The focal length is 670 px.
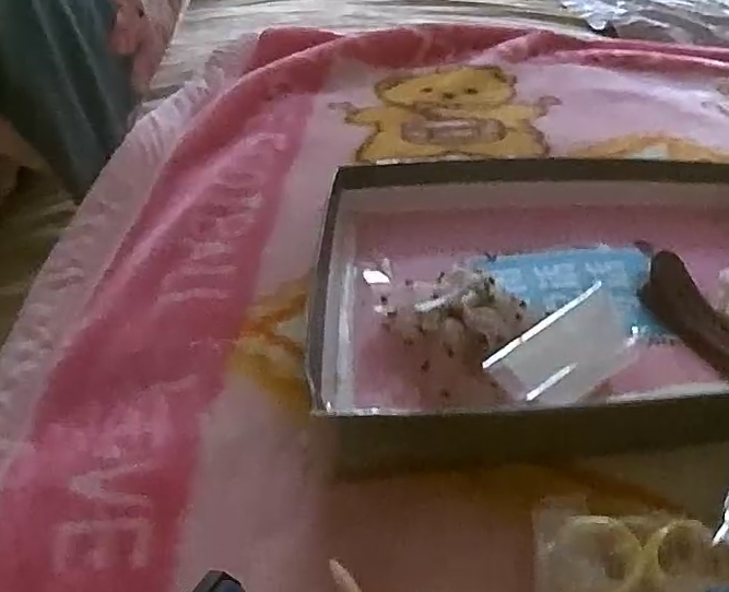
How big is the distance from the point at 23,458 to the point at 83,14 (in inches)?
13.03

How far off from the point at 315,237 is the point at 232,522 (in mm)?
223

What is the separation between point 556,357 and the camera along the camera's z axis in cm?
30.6

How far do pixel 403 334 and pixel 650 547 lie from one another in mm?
163

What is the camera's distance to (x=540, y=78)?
0.67 meters

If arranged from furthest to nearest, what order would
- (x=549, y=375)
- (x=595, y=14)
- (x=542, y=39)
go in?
(x=595, y=14), (x=542, y=39), (x=549, y=375)

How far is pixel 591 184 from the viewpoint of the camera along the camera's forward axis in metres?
0.45

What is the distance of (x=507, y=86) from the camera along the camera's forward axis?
64.6 centimetres

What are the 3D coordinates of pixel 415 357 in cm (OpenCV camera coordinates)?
(2.6, 3.1, 33.4)

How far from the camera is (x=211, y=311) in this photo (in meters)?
0.40

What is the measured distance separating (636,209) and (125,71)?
1.377 feet

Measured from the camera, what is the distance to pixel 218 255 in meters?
0.45

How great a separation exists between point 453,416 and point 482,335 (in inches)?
2.46

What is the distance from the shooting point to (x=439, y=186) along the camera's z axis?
1.491 feet

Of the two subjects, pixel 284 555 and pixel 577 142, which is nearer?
pixel 284 555

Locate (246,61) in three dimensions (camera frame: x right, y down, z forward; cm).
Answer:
(-13.5, -25.1, 69.0)

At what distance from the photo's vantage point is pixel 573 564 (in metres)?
0.23

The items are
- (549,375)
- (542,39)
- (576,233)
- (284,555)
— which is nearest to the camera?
(284,555)

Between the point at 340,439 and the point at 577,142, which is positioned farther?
the point at 577,142

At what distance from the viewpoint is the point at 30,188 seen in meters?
0.59

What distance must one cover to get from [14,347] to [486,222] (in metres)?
0.32

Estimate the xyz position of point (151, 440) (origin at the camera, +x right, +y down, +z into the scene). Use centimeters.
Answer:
(-10.9, 6.8, 32.2)

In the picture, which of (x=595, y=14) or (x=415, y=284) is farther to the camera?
(x=595, y=14)
